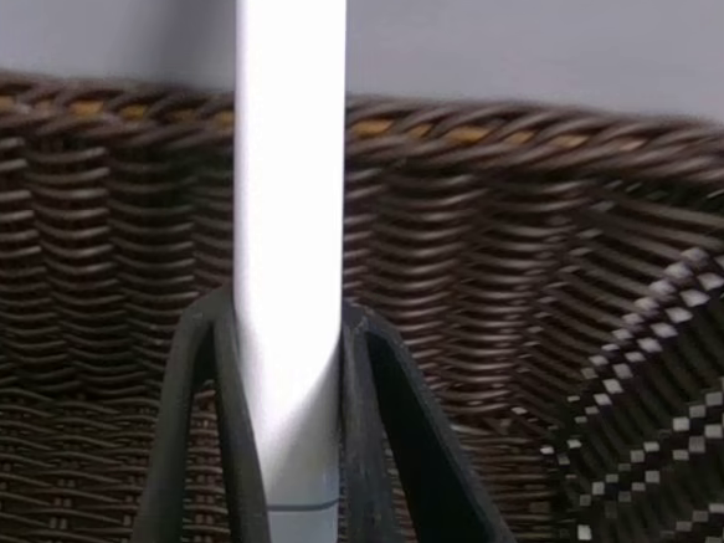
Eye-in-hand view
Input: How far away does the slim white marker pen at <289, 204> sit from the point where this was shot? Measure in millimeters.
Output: roughly 138 millimeters
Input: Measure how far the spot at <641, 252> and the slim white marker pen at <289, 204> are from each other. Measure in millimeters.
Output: roughly 96 millimeters
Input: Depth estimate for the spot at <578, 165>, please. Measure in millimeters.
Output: roughly 183 millimeters
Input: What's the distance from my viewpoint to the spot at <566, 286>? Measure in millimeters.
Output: roughly 212 millimeters
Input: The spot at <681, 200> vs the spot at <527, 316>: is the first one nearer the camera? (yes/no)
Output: yes
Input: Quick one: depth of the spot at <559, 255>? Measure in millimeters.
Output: roughly 204 millimeters
